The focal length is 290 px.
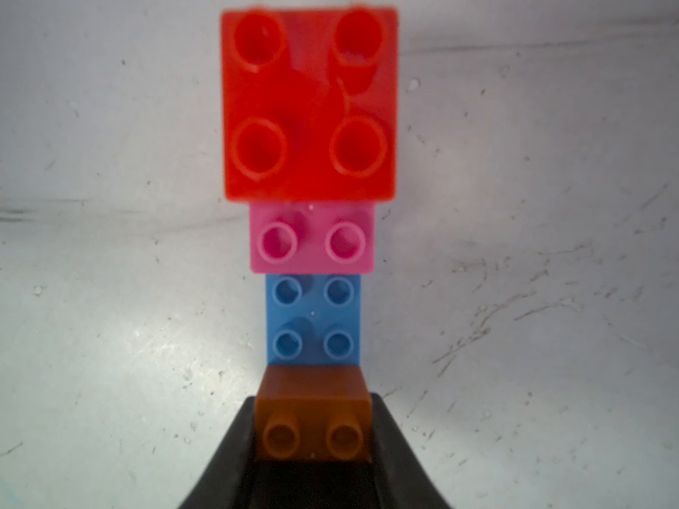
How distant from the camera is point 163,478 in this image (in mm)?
116

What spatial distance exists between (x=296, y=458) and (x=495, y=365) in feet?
0.29

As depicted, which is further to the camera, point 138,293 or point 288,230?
point 138,293

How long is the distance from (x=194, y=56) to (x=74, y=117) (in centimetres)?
5.1

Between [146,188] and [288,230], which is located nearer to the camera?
[288,230]

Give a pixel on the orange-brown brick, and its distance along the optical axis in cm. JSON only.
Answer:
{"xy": [312, 423], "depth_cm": 7.8}

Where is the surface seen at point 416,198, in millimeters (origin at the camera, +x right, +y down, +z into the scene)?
(29, -20, 113)

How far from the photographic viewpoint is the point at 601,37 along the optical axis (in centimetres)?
11.3

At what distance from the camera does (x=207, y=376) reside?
113 mm

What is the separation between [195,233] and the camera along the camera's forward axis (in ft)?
0.35

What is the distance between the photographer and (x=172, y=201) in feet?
0.34

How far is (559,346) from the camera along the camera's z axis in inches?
4.89

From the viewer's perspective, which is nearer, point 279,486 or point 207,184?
point 279,486

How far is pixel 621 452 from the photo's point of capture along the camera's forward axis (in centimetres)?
13.1

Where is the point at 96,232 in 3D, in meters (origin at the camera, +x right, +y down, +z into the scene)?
(-0.096, -0.008, 0.103)

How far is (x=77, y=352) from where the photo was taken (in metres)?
0.11

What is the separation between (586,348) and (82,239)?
20.3cm

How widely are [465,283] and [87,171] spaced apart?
0.500 feet
